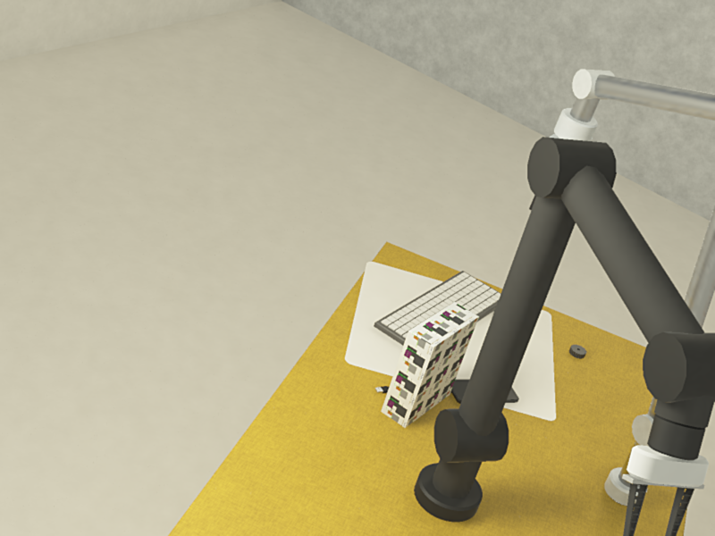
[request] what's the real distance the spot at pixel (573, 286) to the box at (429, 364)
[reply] ~2.60 meters.
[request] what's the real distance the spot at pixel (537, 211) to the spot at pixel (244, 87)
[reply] ~3.81 meters.
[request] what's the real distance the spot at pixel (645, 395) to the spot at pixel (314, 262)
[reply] ~1.96 meters.
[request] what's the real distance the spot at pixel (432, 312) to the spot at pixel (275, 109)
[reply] ~2.94 meters.
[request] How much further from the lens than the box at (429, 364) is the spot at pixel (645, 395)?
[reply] ~0.37 meters.
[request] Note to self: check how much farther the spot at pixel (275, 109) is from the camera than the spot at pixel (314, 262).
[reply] ~1.02 meters.
